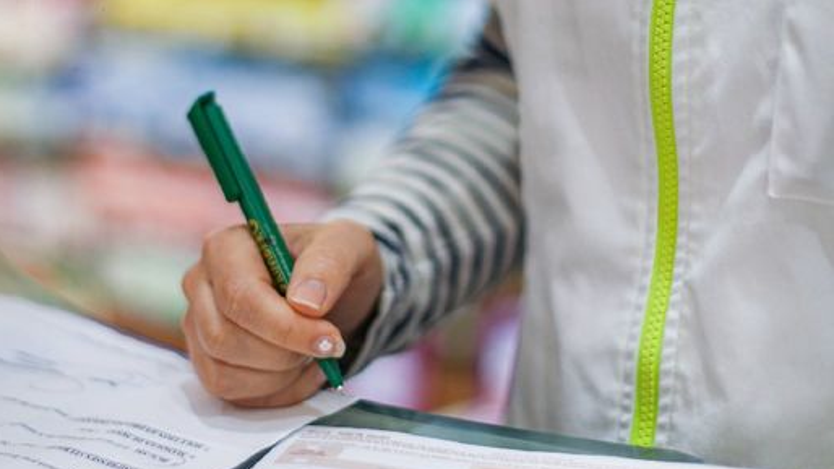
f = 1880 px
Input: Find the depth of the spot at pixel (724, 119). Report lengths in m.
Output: 0.839 m
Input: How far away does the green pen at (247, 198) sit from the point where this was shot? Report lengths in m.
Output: 0.838 m
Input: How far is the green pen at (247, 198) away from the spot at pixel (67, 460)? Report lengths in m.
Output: 0.151 m
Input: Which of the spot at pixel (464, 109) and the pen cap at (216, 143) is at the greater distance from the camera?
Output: the spot at pixel (464, 109)
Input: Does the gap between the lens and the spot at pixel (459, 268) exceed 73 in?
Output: nope
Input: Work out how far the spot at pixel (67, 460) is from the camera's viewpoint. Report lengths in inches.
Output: 29.9 in
